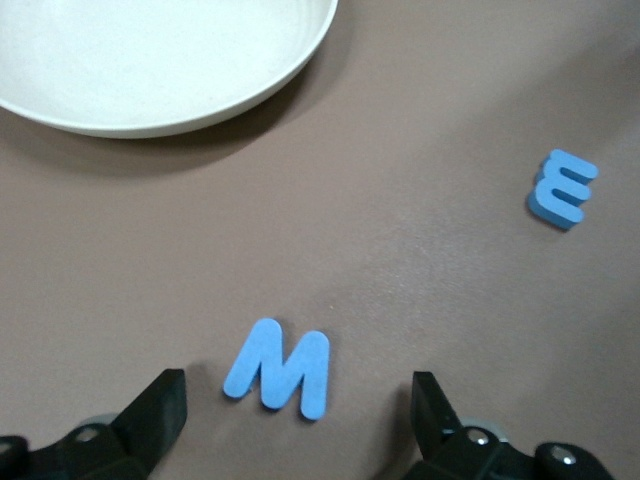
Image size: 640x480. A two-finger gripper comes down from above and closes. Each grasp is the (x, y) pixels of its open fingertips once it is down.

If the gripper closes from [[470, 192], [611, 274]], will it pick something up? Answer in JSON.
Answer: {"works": false, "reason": "misses"}

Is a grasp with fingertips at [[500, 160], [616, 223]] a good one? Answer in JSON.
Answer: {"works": true}

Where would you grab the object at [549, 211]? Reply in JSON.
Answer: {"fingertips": [[513, 168], [602, 212]]}

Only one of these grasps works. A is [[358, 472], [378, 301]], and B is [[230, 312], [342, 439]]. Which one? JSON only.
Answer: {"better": "B", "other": "misses"}

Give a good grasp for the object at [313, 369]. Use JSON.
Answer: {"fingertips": [[213, 344], [360, 387]]}

